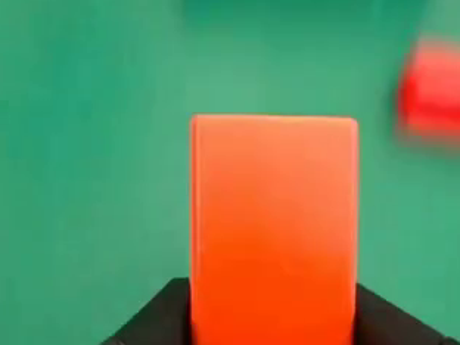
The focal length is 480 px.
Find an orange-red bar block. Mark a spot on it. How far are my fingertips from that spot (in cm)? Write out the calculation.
Where the fingertips would meet: at (257, 296), depth ≈ 10.9 cm
Orange-red bar block: at (273, 277), depth ≈ 8.3 cm
Forward = object depth - fingertip depth = 8.3 - 10.9 = -2.6 cm
Right of the fingertips ≈ 0.0 cm
Down from the fingertips ≈ -0.8 cm
Straight-line distance = √(forward² + right² + down²) = √((-2.6)² + 0.0² + (-0.8)²) = 2.7 cm
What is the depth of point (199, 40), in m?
0.193
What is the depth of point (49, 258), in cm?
15.9
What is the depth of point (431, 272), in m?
0.170
